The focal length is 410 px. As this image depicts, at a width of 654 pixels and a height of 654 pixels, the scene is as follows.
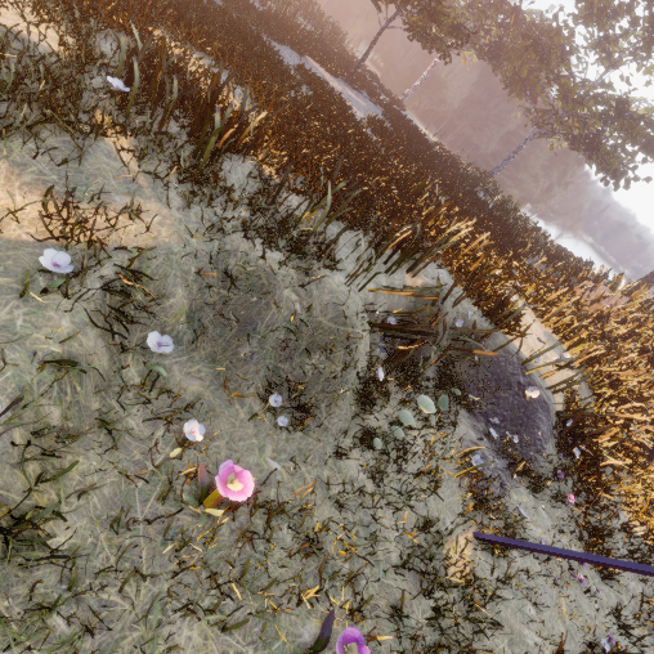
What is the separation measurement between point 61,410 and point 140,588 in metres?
1.66

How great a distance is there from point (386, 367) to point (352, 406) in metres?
2.33

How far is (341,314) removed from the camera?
6.45m

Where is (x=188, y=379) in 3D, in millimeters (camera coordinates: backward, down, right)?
(-5137, 670, -1775)

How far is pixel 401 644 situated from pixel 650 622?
270 inches

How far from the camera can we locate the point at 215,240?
5474mm

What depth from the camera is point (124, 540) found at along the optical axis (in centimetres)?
350

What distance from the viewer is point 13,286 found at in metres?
3.20

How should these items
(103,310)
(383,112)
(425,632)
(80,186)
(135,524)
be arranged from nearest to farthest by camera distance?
1. (135,524)
2. (103,310)
3. (80,186)
4. (425,632)
5. (383,112)

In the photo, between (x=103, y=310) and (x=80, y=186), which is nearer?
(x=103, y=310)

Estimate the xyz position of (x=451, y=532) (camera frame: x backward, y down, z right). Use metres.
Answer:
(-6.07, 3.03, 1.81)

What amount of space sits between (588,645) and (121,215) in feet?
30.0

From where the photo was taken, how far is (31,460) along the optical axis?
2.81m

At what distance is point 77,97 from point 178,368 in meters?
3.63

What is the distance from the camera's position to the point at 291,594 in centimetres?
409

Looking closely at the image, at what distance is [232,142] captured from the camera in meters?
7.37

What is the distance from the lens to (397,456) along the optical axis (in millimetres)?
6472

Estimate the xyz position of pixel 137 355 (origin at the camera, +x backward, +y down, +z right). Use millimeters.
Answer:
(-4728, 346, -2251)

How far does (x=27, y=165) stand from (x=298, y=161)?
5436mm

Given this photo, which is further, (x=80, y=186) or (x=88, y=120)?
(x=88, y=120)

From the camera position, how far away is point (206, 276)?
538 cm

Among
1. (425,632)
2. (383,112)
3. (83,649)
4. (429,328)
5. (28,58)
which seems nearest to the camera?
(83,649)
